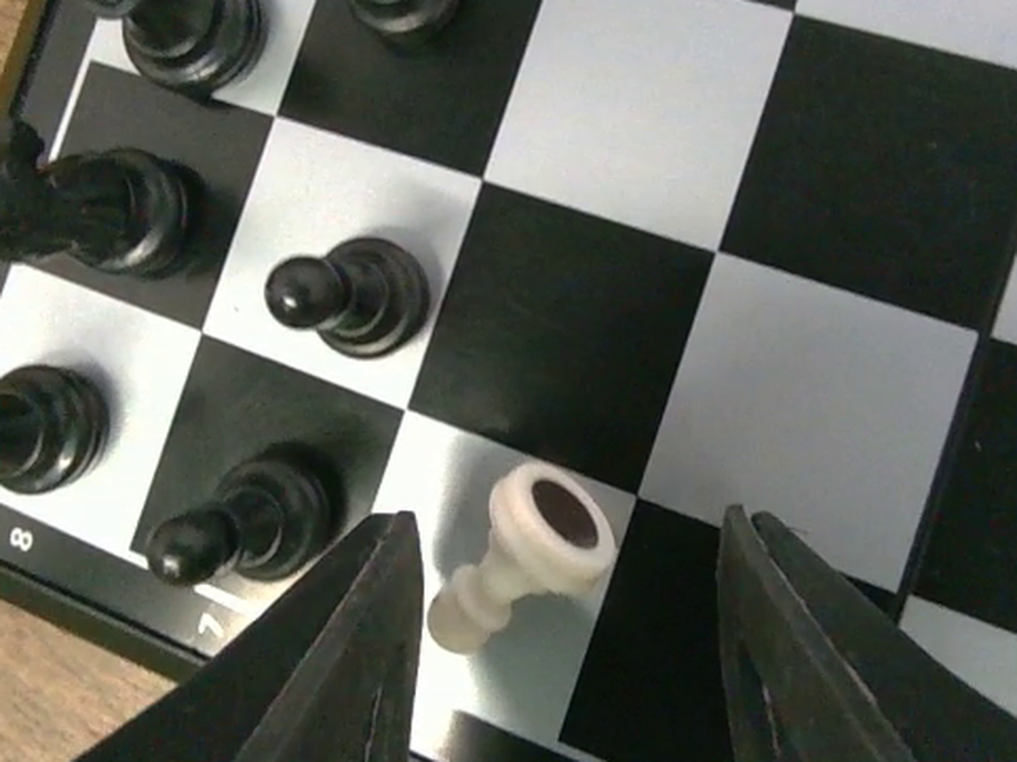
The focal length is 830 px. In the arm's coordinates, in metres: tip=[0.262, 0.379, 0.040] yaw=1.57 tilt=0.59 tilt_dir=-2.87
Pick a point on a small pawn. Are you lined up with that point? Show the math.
Small pawn: pixel (551, 539)
Going straight down, the gripper lands at: (568, 563)
Gap right in the picture ≈ -0.001 m
Gap up in the picture ≈ 0.004 m
Picture right, in the arm's axes = (cos(yaw), sin(yaw)) = (cos(1.57), sin(1.57)) = (0.001, 1.000)
Picture up, in the arm's axes = (-sin(yaw), cos(yaw)) = (-1.000, 0.001)
Move = gap right × picture right + gap up × picture up = -0.001 × (0.001, 1.000) + 0.004 × (-1.000, 0.001) = (-0.004, -0.001) m
New position = tip + move = (0.262, 0.379) + (-0.004, -0.001) = (0.258, 0.378) m
Length of the move = √((-0.004)² + (-0.001)²) = 0.004 m
Lined up (within 0.02 m)? 0.004 < 0.02, so yes
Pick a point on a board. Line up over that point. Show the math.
Board: pixel (800, 169)
Going straight down, the gripper lands at: (568, 563)
Gap right in the picture ≈ 0.028 m
Gap up in the picture ≈ 0.046 m
Picture right, in the arm's axes = (cos(yaw), sin(yaw)) = (cos(1.57), sin(1.57)) = (0.001, 1.000)
Picture up, in the arm's axes = (-sin(yaw), cos(yaw)) = (-1.000, 0.001)
Move = gap right × picture right + gap up × picture up = 0.028 × (0.001, 1.000) + 0.046 × (-1.000, 0.001) = (-0.046, 0.028) m
New position = tip + move = (0.262, 0.379) + (-0.046, 0.028) = (0.216, 0.407) m
Length of the move = √((-0.046)² + 0.028²) = 0.054 m
Lined up before moving (within 0.02 m)? 0.054 ≥ 0.02, so no
